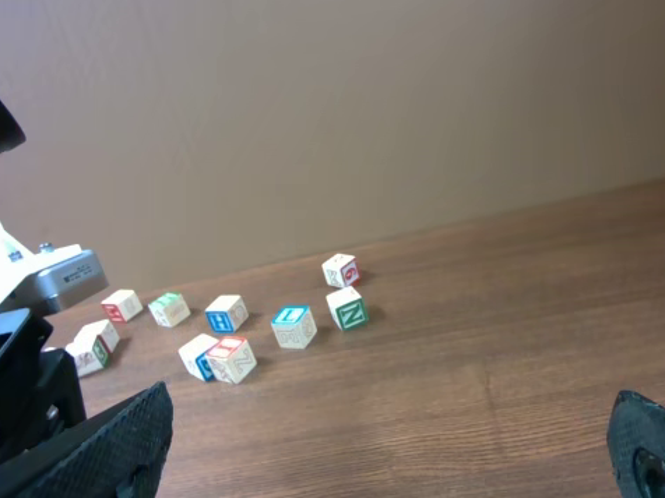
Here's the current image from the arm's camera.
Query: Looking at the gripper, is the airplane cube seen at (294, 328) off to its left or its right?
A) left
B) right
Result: A
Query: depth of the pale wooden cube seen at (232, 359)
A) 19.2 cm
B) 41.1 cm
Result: B
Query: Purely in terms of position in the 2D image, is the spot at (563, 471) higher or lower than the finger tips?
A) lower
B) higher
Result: A
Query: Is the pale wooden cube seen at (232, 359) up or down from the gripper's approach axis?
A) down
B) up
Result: A
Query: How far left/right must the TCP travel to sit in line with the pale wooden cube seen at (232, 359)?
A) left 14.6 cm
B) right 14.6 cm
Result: A
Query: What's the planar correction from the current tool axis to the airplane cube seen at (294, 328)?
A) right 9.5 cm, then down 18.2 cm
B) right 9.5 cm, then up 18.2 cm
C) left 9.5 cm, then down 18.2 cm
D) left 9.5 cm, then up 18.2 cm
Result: C
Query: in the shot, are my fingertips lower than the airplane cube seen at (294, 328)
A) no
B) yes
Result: B
